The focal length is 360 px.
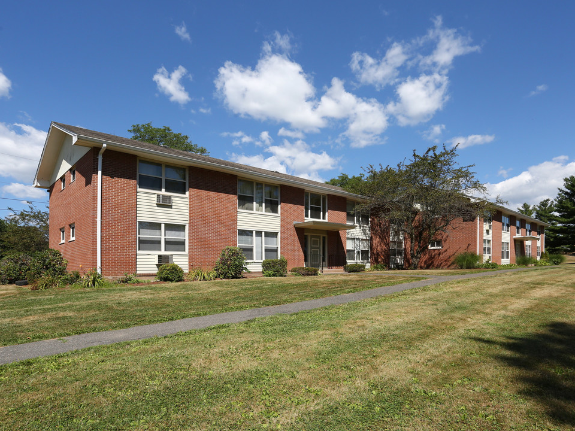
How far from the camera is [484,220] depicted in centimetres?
2911

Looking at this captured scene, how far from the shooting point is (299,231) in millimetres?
22055

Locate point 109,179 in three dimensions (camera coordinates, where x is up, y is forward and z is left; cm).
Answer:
(146, 1497, 729)

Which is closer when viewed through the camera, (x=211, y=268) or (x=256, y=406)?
(x=256, y=406)

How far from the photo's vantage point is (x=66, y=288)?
42.8 ft

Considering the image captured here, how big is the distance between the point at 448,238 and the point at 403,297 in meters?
23.8

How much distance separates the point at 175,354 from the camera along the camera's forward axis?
473cm

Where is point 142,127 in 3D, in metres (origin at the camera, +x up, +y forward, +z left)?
(10.09, 41.92, 16.72)

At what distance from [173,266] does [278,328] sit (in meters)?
10.3

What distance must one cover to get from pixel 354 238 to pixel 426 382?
2242 centimetres

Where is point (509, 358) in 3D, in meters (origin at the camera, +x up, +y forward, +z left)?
(-1.73, 4.34, -2.68)

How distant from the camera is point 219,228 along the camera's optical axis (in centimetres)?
1810

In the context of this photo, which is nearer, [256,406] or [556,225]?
[256,406]

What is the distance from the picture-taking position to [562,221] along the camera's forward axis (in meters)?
43.8

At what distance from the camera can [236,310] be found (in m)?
8.02

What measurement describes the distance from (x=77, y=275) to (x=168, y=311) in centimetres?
840

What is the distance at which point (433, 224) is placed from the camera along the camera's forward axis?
25.7m

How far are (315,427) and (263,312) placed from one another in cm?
497

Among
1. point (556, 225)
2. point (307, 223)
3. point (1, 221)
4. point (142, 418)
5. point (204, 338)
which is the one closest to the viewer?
point (142, 418)

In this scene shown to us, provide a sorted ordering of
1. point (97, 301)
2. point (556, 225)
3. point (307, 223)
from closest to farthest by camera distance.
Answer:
point (97, 301) < point (307, 223) < point (556, 225)

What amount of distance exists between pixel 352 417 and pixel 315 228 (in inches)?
798

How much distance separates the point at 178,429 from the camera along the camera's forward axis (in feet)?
9.27

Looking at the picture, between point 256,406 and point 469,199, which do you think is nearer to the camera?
point 256,406
